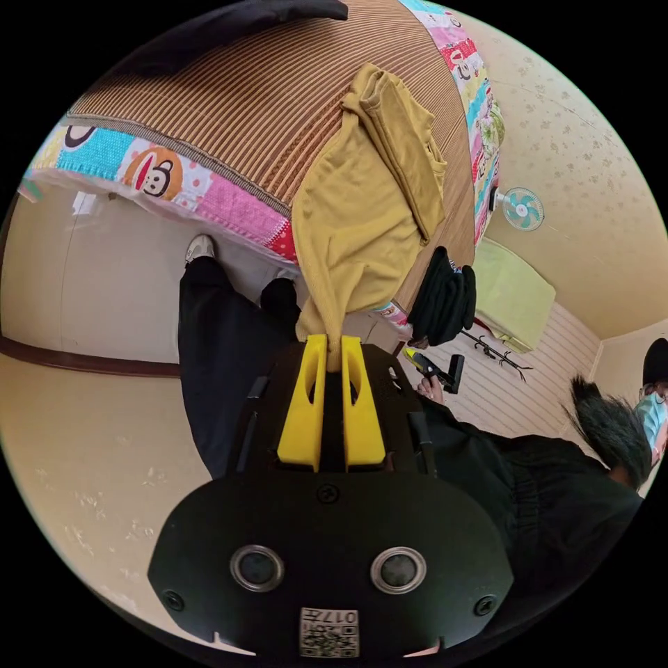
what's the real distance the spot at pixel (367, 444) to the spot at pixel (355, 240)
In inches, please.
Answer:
Around 13.4 in
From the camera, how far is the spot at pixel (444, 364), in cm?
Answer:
Around 249.5 cm
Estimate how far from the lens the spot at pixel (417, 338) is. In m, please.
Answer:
Around 0.904 m
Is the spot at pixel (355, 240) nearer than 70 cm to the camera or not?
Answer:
Yes
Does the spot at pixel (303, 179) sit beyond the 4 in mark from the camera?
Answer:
Yes
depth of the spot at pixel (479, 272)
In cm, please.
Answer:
Around 192.2 cm
